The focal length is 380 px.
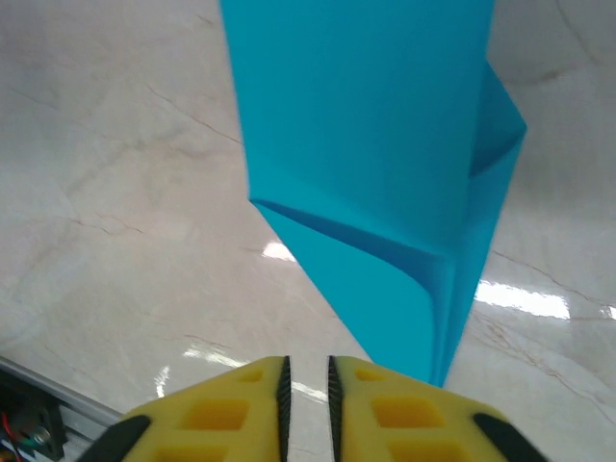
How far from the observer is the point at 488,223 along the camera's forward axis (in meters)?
0.133

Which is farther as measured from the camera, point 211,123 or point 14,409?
point 14,409

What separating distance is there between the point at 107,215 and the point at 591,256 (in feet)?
0.758

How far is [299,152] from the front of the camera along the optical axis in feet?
0.512

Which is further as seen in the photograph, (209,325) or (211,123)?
(209,325)

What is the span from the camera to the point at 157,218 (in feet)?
0.665

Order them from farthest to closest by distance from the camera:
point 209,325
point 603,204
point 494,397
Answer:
point 209,325 > point 494,397 > point 603,204

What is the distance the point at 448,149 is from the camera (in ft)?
0.430

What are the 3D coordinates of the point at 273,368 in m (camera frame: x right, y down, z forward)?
(-0.006, 0.029, 0.081)

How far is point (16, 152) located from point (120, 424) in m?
0.245

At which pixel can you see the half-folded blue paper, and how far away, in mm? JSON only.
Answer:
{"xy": [375, 144], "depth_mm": 142}

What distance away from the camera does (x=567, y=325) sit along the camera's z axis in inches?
5.29

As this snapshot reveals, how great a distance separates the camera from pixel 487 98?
0.400 feet

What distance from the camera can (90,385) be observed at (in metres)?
0.290

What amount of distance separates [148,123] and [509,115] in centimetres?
15.7

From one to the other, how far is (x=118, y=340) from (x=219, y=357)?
8.6 centimetres

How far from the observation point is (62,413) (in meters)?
0.328

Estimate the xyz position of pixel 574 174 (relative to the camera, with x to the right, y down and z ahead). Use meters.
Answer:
(0.086, -0.018, 0.120)
